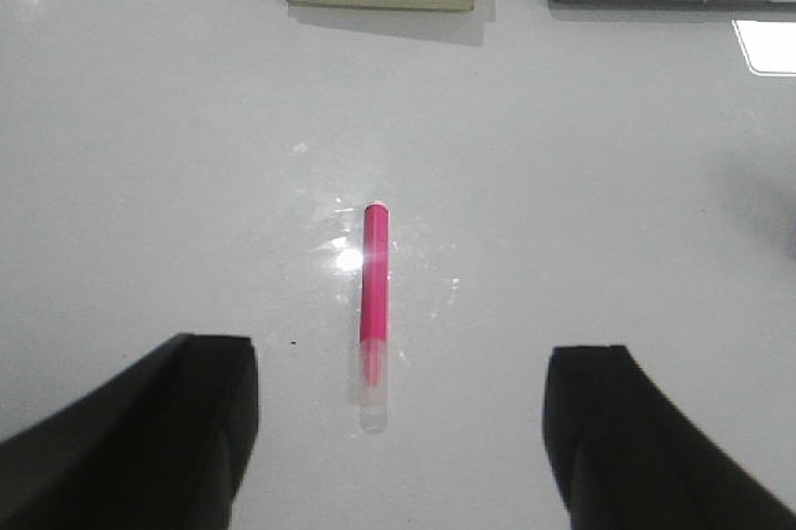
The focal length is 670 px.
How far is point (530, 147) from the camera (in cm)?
47.7
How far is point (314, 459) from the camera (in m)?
0.360
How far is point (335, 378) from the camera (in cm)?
38.4
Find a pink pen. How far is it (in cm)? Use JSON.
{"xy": [375, 249], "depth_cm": 41.9}
